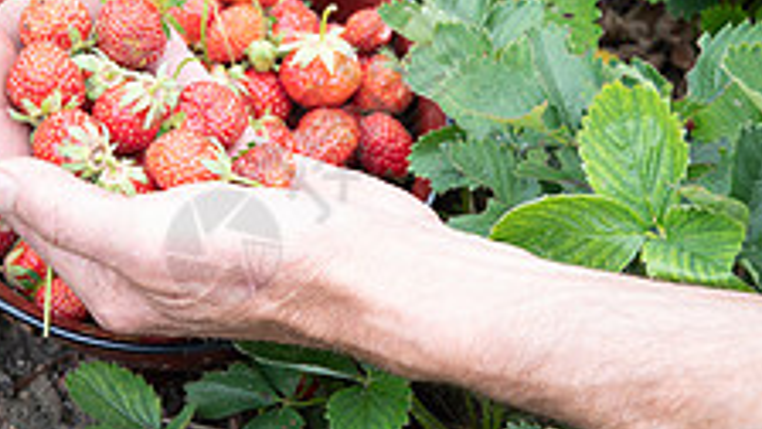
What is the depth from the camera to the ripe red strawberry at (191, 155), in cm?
77.8
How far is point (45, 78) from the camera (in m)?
0.805
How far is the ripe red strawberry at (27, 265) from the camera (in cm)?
81.6
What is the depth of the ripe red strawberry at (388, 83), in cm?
85.1
